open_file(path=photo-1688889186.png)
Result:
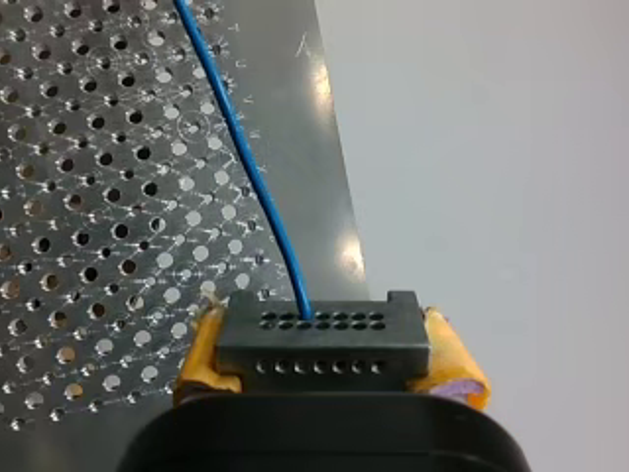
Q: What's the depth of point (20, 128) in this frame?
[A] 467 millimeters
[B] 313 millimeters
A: [B] 313 millimeters
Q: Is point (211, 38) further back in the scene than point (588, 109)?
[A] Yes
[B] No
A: [B] No
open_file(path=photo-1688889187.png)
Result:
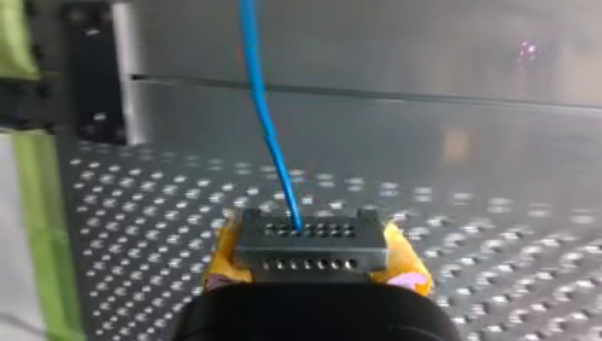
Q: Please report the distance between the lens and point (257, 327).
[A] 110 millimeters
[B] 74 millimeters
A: [B] 74 millimeters
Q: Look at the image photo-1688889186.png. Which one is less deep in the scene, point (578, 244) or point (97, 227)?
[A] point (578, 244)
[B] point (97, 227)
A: [B] point (97, 227)
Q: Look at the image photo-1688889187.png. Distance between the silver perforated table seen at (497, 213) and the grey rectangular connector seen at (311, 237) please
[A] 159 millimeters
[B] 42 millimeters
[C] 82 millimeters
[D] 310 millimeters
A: [A] 159 millimeters
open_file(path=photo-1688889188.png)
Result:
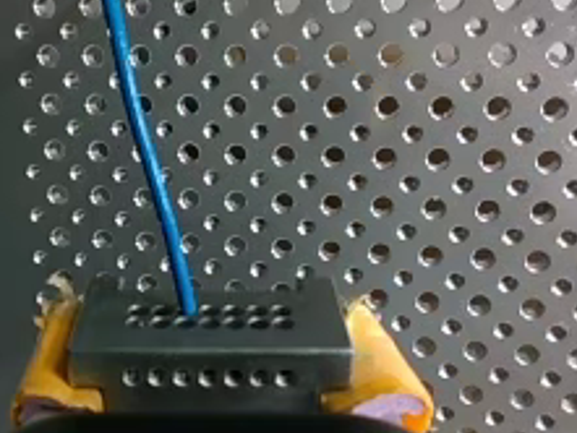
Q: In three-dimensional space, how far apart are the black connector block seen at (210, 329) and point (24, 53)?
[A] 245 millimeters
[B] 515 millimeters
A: [A] 245 millimeters
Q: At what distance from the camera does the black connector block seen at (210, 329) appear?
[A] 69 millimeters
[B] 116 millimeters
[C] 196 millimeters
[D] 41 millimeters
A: [B] 116 millimeters
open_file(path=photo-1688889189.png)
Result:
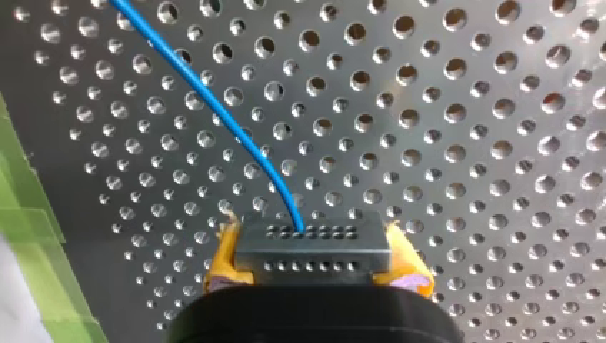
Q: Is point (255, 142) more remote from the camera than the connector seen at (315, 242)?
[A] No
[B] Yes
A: [B] Yes
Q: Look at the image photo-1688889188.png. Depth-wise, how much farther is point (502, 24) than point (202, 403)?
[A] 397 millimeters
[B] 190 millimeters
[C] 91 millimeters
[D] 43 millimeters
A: [B] 190 millimeters
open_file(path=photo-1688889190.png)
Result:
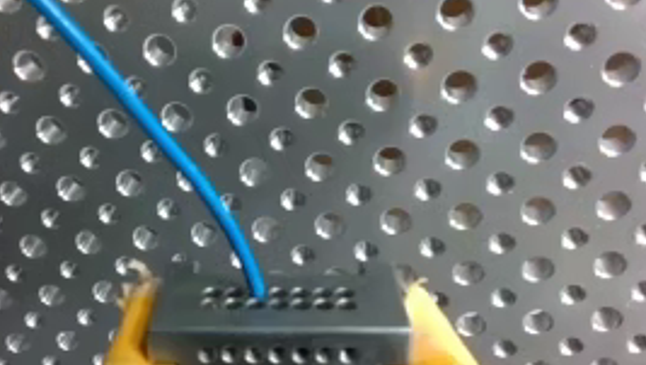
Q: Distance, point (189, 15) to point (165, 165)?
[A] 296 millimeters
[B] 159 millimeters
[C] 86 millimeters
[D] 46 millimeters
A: [D] 46 millimeters
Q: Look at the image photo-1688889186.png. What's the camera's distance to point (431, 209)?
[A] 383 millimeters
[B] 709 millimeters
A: [A] 383 millimeters
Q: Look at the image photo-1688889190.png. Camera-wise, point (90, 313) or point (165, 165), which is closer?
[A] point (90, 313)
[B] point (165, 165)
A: [B] point (165, 165)
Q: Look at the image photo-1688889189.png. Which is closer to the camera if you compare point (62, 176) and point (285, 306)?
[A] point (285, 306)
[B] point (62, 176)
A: [A] point (285, 306)
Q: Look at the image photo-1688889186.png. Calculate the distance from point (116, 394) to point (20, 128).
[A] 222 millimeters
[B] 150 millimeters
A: [B] 150 millimeters
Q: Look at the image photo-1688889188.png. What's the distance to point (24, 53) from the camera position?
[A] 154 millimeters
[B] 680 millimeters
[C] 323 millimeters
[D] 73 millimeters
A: [C] 323 millimeters
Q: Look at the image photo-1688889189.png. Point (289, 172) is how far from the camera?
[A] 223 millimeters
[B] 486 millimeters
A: [A] 223 millimeters
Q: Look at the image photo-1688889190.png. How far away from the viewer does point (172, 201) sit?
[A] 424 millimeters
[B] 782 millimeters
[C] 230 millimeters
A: [C] 230 millimeters
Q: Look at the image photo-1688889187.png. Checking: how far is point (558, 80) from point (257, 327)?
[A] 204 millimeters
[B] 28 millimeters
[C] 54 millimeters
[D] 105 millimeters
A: [A] 204 millimeters
